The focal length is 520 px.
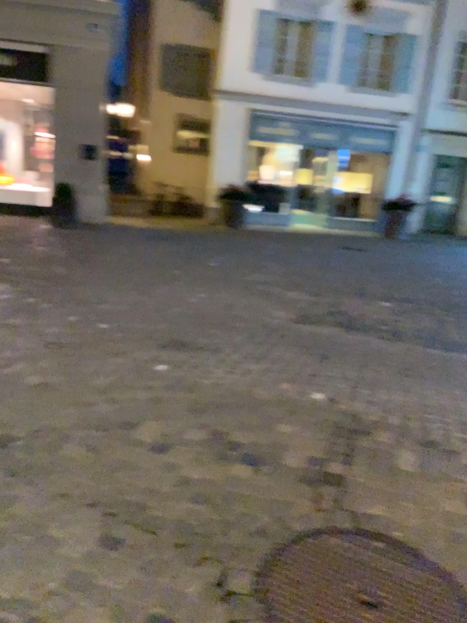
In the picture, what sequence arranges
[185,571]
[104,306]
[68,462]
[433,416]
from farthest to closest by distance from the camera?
[104,306] → [433,416] → [68,462] → [185,571]

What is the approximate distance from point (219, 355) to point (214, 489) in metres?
1.61

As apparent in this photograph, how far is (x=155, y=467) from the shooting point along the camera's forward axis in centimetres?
235

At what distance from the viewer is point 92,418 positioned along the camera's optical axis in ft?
8.93

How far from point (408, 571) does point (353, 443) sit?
0.87 metres

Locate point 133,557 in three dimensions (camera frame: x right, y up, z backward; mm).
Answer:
(-343, -877, -1811)

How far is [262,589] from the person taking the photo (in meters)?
1.74

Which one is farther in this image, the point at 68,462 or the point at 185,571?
the point at 68,462

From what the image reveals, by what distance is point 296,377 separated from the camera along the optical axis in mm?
3506

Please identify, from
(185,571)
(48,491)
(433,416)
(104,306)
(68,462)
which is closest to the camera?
(185,571)

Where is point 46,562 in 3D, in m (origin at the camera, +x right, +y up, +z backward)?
(-0.63, -0.86, -1.75)

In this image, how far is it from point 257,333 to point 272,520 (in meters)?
2.38

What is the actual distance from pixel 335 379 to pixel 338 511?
143 centimetres

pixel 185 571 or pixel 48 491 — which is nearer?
pixel 185 571

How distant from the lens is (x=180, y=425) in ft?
8.95

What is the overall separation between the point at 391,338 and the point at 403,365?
71 centimetres

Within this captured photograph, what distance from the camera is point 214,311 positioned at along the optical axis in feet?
16.0

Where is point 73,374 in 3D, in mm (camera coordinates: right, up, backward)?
(-984, -432, -3215)

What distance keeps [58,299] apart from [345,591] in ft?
12.2

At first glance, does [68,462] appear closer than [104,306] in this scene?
Yes

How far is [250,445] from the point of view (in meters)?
2.60

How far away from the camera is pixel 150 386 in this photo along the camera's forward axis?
10.4 ft

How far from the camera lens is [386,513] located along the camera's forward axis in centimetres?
217
